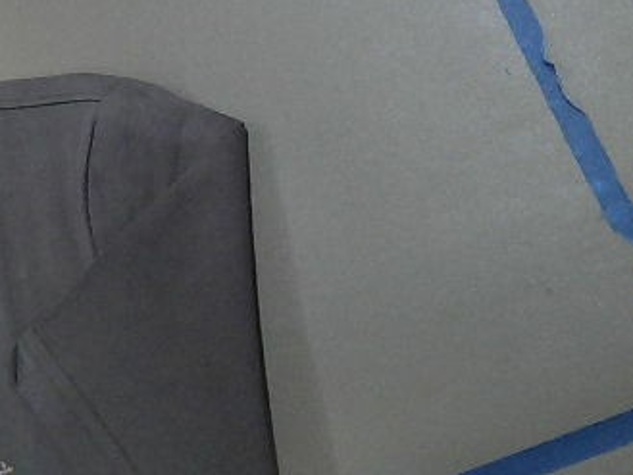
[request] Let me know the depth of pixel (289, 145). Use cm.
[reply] 36.5 centimeters.
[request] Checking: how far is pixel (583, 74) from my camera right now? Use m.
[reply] 0.336 meters.
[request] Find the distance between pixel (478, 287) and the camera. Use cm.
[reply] 32.7 centimeters.
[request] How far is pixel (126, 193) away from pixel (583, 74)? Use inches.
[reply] 7.5 inches.
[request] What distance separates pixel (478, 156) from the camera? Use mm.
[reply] 340 millimeters.
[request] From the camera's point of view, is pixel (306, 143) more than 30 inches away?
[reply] Nope.
